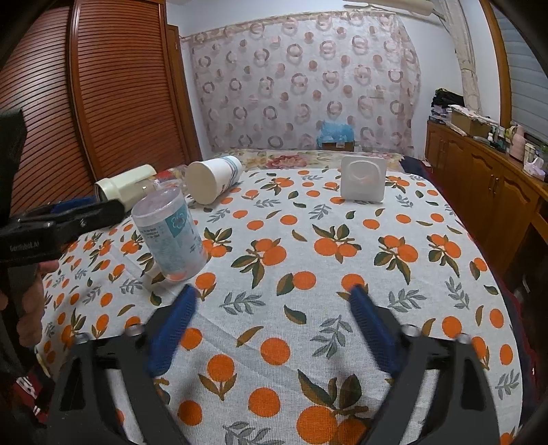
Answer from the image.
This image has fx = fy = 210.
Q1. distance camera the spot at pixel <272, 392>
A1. 4.2 inches

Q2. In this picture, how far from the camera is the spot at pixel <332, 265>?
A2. 7.6 inches

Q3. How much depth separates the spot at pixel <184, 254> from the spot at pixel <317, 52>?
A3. 48.8 inches

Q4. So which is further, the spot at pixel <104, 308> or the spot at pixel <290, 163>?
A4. the spot at pixel <290, 163>

